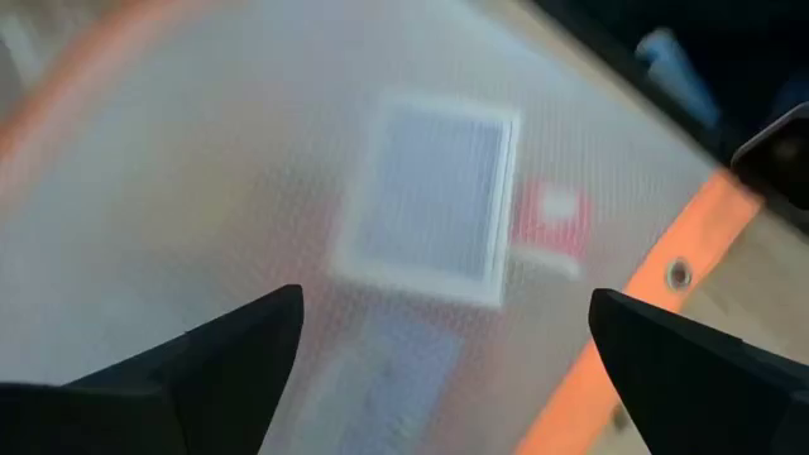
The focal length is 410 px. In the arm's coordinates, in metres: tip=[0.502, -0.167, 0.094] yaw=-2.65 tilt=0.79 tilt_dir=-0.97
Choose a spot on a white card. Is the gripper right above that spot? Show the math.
White card: at (435, 196)
Where the gripper would land: (451, 358)
Gap right in the image ≈ -0.005 m
Gap up in the image ≈ 0.086 m
Image right, in the arm's axes = (cos(yaw), sin(yaw)) = (cos(-2.65), sin(-2.65)) = (-0.882, -0.472)
Image up, in the arm's axes = (-sin(yaw), cos(yaw)) = (0.472, -0.882)
Move = gap right × image right + gap up × image up = -0.005 × (-0.882, -0.472) + 0.086 × (0.472, -0.882) = (0.045, -0.073) m
New position = tip + move = (0.502, -0.167) + (0.045, -0.073) = (0.547, -0.240) m
Distance to move = √(0.045² + (-0.073)²) = 0.086 m
Lined up (within 0.02 m)? 0.086 ≥ 0.02, so no
